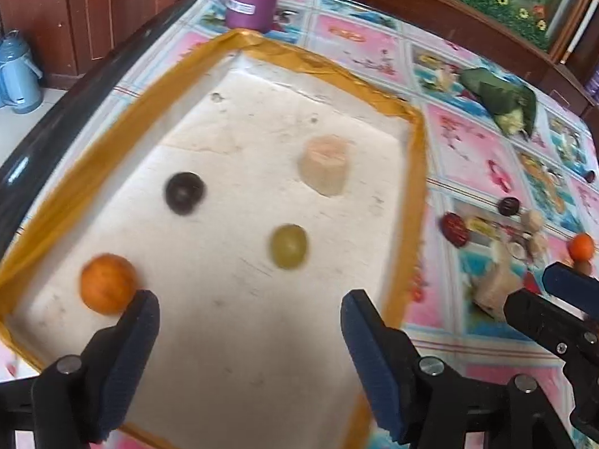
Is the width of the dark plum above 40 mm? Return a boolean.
false
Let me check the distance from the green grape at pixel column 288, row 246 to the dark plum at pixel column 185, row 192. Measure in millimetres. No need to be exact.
69
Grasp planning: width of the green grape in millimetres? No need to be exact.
24
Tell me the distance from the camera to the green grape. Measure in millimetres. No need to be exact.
194
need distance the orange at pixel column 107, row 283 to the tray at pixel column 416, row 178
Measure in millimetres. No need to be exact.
211
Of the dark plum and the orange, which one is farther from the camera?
dark plum
